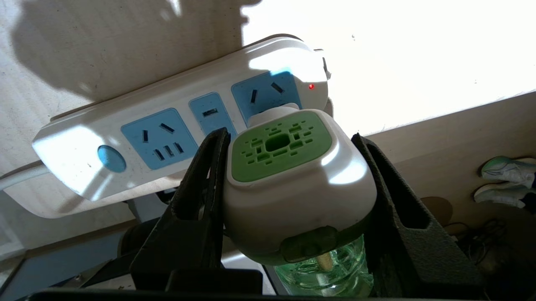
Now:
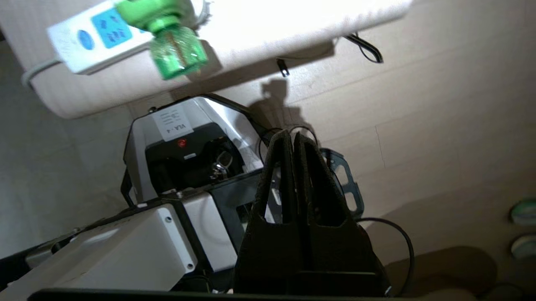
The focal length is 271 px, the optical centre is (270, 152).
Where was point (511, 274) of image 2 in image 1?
[466, 214]
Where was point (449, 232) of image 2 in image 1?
[427, 186]
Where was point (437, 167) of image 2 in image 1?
[430, 131]
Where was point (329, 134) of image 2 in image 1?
hidden
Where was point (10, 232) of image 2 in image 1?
out of view
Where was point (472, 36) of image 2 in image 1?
out of view
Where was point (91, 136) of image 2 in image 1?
hidden
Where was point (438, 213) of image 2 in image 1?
[421, 171]
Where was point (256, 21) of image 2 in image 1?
[391, 104]
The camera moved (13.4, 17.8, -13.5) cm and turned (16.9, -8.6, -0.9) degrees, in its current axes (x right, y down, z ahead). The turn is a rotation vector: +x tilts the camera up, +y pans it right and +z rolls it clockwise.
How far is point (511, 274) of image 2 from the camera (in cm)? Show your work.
Same point in image 1: (466, 214)
Lens distortion: small
Corrected for the turn = (466, 214) rotated by (-16.9, 8.6, 0.9) degrees = (569, 329)
Parallax in x = 569 - 511 = 58 px
Pixels from centre = 569 - 270 = 299 px
Depth = (focal length · move right - pixels from centre · move ahead) / parallax = (271 · 13.4 - 299 · (-13.5)) / 58 = (3631.4 - (-4036.5)) / 58 = 7667.9 / 58 = 132.2 cm
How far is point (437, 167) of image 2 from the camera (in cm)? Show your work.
Same point in image 1: (430, 131)
Lens distortion: small
Corrected for the turn = (430, 131) rotated by (-16.9, 8.6, 0.9) degrees = (495, 218)
Parallax in x = 495 - 437 = 58 px
Pixels from centre = 495 - 270 = 225 px
Depth = (focal length · move right - pixels from centre · move ahead) / parallax = (271 · 13.4 - 225 · (-13.5)) / 58 = (3631.4 - (-3037.5)) / 58 = 6668.9 / 58 = 115.0 cm
